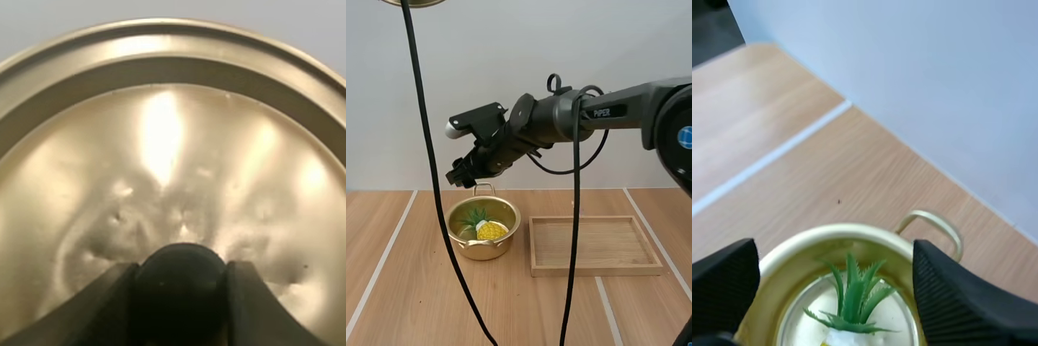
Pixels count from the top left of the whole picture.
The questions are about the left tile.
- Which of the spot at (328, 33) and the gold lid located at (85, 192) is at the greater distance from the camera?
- the spot at (328, 33)
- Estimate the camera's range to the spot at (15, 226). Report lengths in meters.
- 0.155 meters
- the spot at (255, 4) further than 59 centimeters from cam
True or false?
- false
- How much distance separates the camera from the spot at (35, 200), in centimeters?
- 15.7 centimeters
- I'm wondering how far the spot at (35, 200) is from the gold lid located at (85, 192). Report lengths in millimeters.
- 16 millimeters
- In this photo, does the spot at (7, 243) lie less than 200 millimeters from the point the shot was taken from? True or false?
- true
